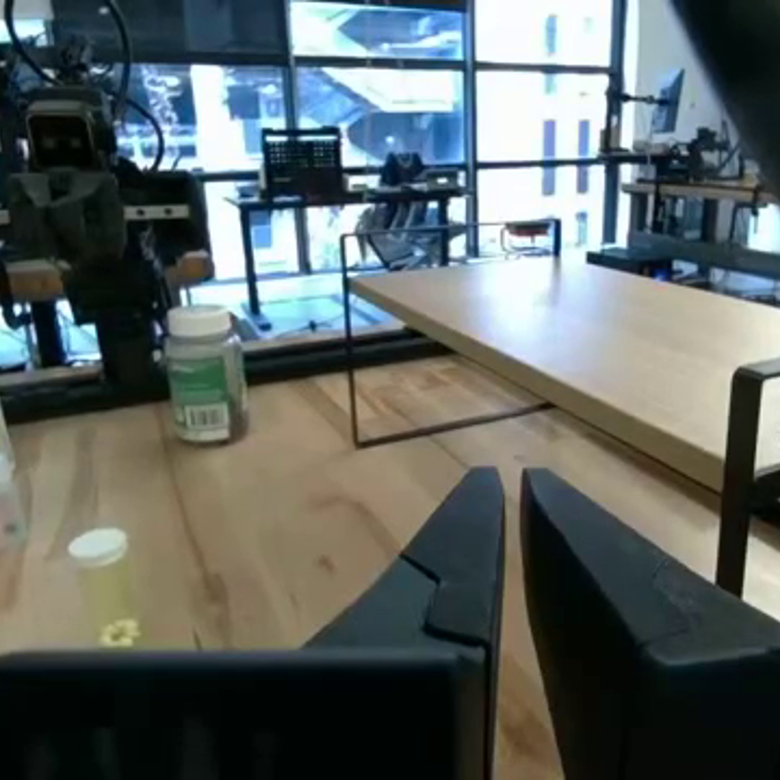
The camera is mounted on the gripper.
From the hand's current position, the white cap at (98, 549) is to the left.
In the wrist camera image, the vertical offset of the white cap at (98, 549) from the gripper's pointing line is 6 inches down.
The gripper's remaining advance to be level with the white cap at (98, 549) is 8 inches.
